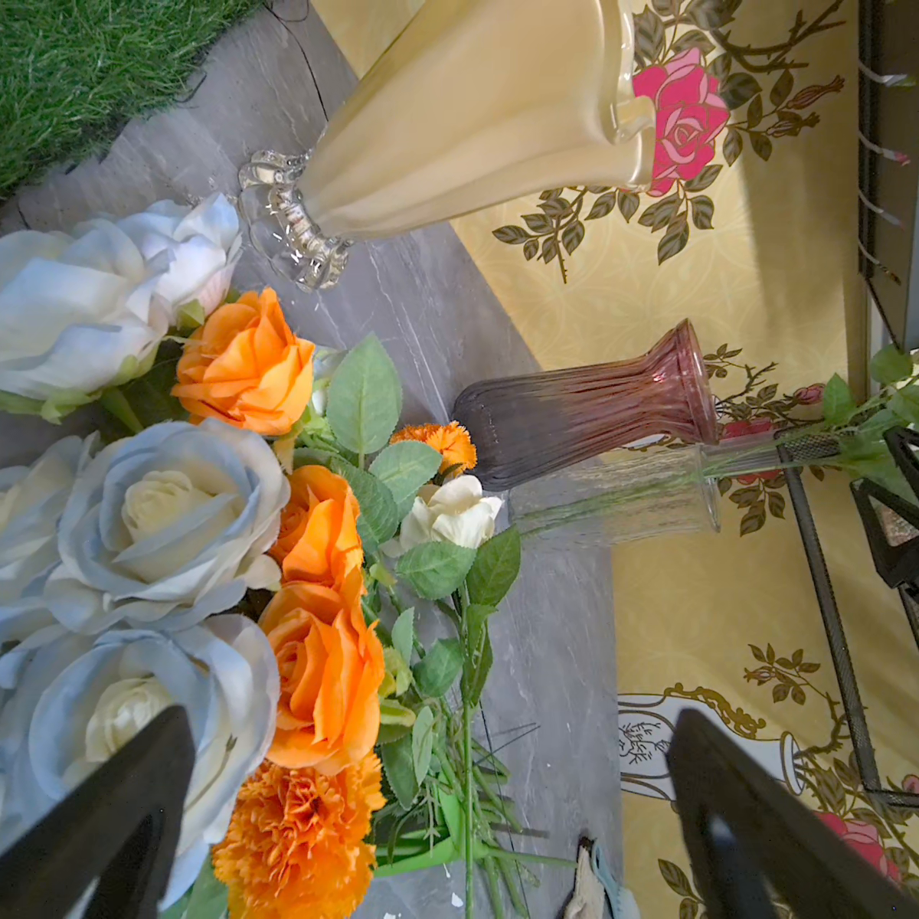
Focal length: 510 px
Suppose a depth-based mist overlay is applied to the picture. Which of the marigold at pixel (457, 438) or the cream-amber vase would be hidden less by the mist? the cream-amber vase
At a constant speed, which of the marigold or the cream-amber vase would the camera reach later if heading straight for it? the marigold
